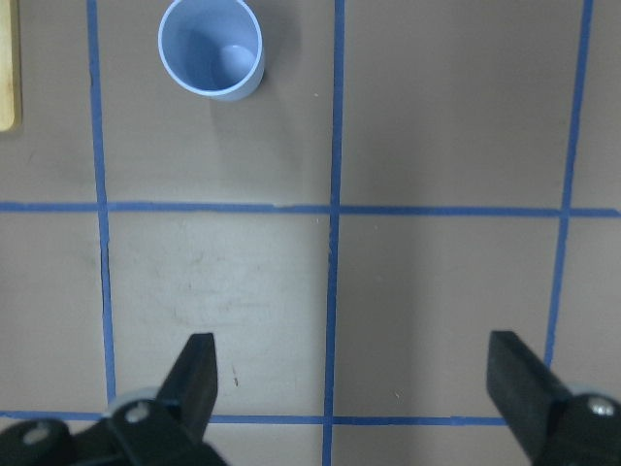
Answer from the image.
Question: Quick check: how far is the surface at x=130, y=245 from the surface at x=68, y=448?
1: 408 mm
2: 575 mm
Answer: 1

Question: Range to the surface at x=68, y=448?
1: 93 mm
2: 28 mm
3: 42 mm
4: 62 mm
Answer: 1

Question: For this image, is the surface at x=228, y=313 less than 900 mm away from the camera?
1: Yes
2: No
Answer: 1

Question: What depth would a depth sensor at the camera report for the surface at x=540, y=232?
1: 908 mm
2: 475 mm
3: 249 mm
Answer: 2

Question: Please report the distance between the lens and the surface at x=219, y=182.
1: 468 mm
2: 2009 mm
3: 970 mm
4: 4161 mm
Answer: 1

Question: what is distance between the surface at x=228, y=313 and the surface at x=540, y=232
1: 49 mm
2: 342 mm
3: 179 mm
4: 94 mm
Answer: 2

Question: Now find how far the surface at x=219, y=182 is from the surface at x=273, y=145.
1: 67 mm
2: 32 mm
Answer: 1

